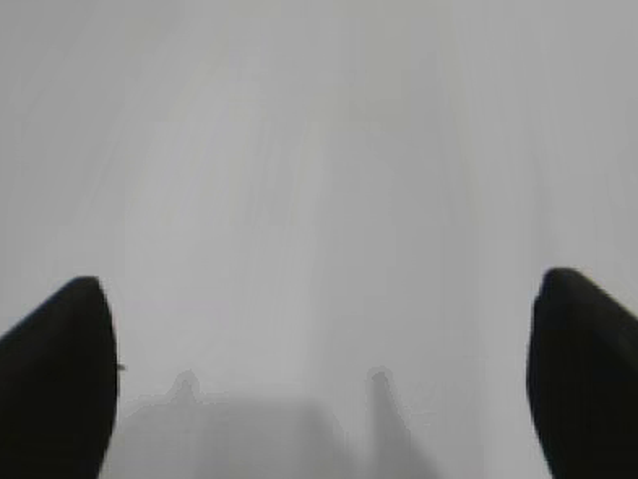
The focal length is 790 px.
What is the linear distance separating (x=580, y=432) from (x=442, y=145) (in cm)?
26.3

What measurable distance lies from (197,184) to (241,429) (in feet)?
0.350

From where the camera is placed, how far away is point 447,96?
0.370 meters

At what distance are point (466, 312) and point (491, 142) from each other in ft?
0.283

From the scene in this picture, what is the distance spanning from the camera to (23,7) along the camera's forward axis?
0.389 metres

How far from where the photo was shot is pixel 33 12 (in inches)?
15.29

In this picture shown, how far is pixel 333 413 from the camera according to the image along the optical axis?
29.5 cm

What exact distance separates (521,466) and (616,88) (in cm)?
19.0

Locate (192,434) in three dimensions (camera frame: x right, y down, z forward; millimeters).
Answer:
(-45, 68, 290)

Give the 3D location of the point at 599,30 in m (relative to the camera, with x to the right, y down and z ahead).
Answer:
(0.142, -0.106, 0.395)

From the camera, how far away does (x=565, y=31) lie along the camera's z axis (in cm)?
39.3

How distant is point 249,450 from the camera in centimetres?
28.8

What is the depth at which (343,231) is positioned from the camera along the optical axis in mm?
332

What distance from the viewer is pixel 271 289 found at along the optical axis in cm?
31.8

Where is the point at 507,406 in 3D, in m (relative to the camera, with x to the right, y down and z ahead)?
(0.069, 0.061, 0.298)

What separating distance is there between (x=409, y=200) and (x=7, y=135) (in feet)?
0.585

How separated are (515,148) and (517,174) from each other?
0.047 ft

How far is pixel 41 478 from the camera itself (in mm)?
94
